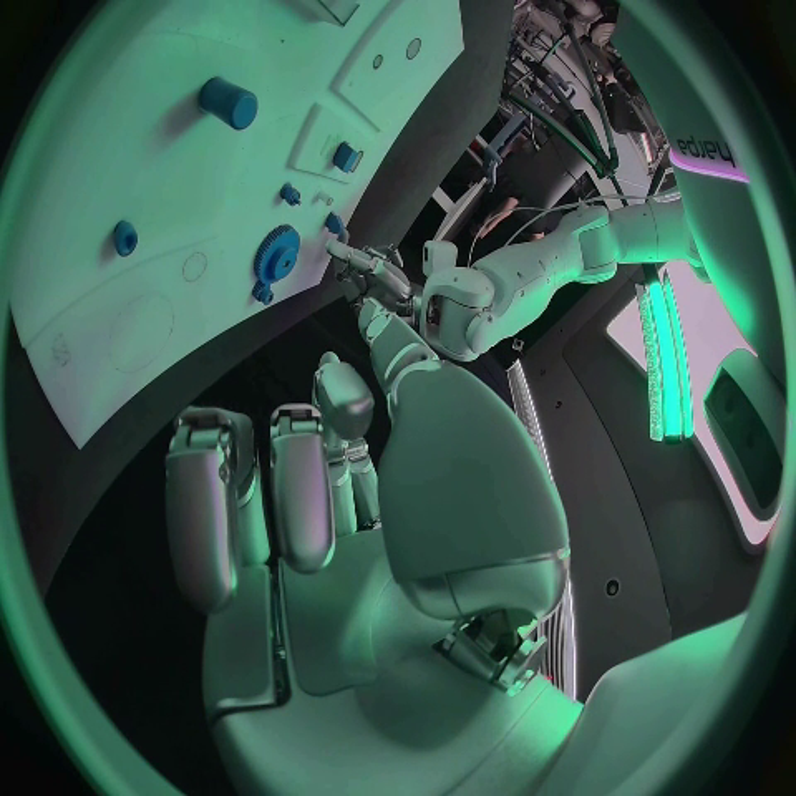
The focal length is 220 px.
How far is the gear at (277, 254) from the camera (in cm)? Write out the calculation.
Physical size ≈ 7.7 cm
Opposite edges: (252, 293), (294, 229)
Size in the image = √((294 - 252)² + (293 - 229)²) = 77 px
Distance = focal length · physical size / size in the image = 220 · 7.7 / 77 = 22.0 cm
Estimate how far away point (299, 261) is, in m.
0.274
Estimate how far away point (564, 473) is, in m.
1.266
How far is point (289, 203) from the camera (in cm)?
16.6
